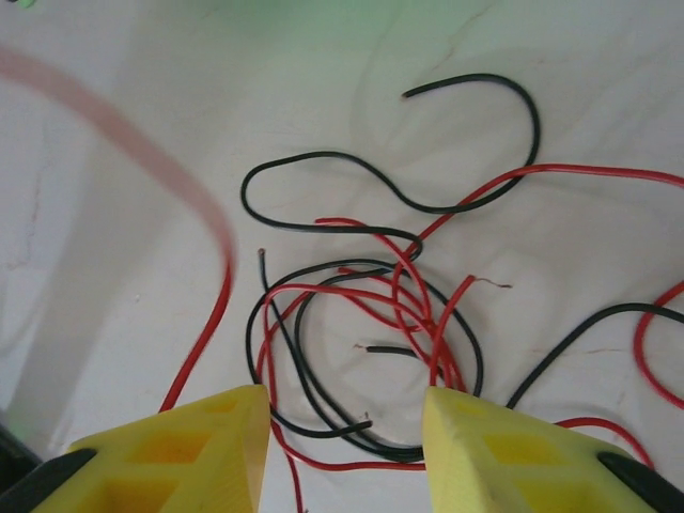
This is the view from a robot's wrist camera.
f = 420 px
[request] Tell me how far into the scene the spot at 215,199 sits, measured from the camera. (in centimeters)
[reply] 27.8 cm
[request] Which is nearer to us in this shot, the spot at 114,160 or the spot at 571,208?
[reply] the spot at 571,208
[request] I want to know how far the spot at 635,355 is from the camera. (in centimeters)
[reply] 16.6 cm
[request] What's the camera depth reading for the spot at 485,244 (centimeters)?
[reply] 19.7 cm
